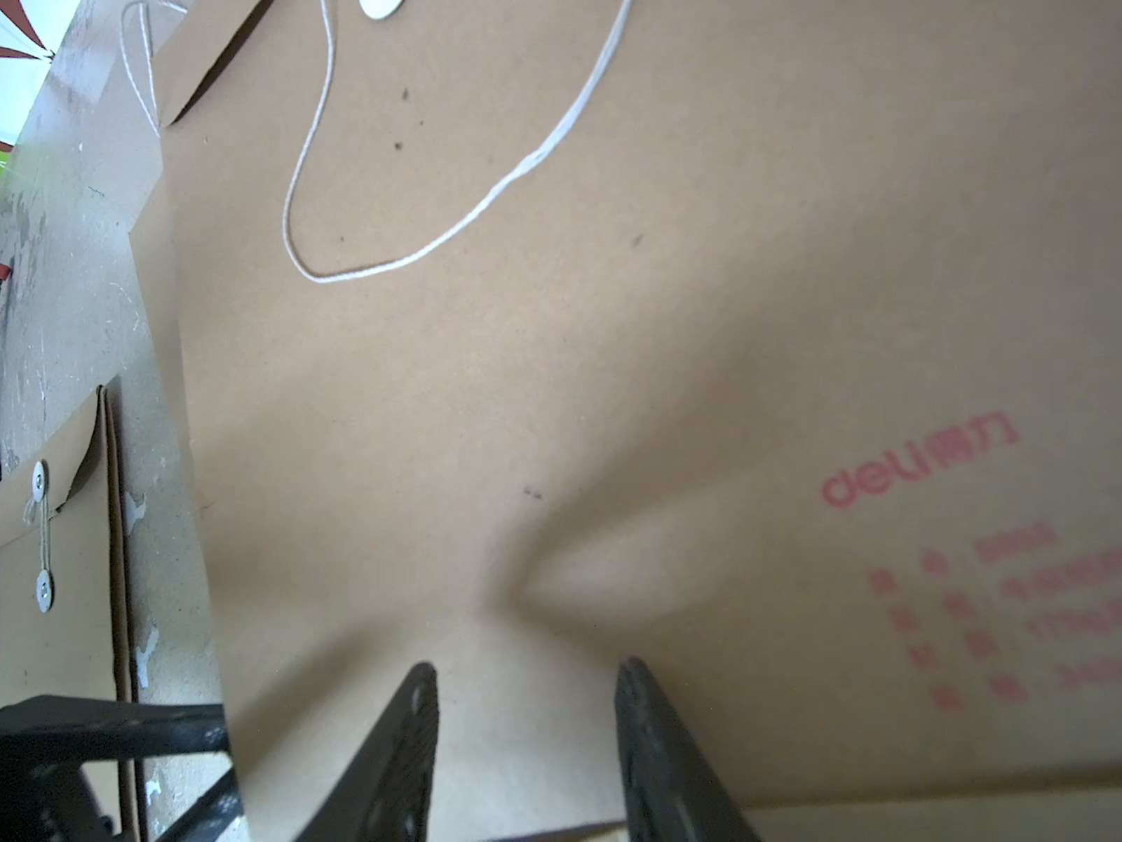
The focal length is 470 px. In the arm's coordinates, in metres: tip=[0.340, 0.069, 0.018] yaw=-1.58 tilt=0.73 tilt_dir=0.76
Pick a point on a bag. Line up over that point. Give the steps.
Bag: at (582, 365)
Spot straight below the gripper: (546, 672)
Gap right in the image ≈ 0.007 m
Gap up in the image ≈ 0.062 m
Image right, in the arm's axes = (cos(yaw), sin(yaw)) = (cos(-1.58), sin(-1.58)) = (-0.009, -1.000)
Image up, in the arm's axes = (-sin(yaw), cos(yaw)) = (1.000, -0.009)
Move = gap right × image right + gap up × image up = 0.007 × (-0.009, -1.000) + 0.062 × (1.000, -0.009) = (0.062, -0.008) m
Goal = tip + move = (0.340, 0.069) + (0.062, -0.008) = (0.402, 0.061) m
Length of the move = √(0.062² + (-0.008)²) = 0.063 m
Already lined up (within 0.02 m)? 0.063 ≥ 0.02, so no
